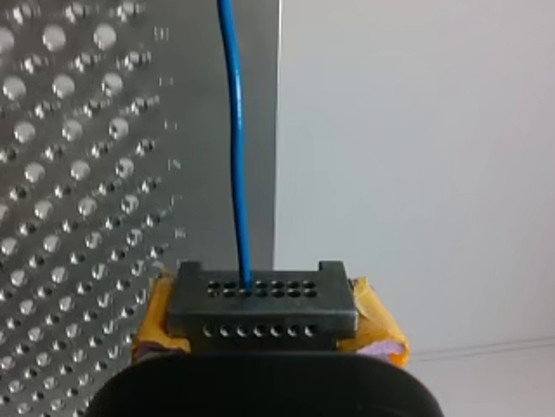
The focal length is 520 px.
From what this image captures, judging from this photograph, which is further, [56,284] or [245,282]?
[56,284]

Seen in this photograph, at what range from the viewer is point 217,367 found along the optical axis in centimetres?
8.2

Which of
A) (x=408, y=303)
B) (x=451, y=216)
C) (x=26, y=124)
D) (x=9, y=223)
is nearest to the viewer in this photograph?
(x=26, y=124)

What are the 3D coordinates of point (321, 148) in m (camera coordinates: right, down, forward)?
(0.071, -0.096, 0.848)

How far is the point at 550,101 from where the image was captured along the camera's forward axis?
1040 millimetres

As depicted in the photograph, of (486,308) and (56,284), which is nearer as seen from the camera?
(56,284)

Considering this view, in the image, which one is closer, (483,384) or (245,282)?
(245,282)

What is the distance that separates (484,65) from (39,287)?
2.898ft

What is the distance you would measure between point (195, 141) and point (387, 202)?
2.864ft

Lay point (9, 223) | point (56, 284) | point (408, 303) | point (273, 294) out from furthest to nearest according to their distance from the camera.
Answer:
point (408, 303) → point (56, 284) → point (9, 223) → point (273, 294)

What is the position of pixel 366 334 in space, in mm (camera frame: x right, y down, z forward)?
(20, 28, 115)

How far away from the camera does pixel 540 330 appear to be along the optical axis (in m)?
1.390

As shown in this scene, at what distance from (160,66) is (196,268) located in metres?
0.124

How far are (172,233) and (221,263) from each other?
3.3 centimetres

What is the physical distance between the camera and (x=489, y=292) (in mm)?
1282

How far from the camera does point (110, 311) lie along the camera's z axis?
284 millimetres

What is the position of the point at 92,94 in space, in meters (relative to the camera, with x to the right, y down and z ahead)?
(-0.079, -0.049, 0.223)

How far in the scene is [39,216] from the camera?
247mm

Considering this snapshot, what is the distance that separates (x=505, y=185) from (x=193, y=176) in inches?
39.94

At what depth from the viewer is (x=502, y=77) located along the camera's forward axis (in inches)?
38.43

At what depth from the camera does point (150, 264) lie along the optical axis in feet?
0.895

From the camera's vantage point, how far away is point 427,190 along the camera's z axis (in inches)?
42.84

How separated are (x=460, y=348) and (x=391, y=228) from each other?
463 mm
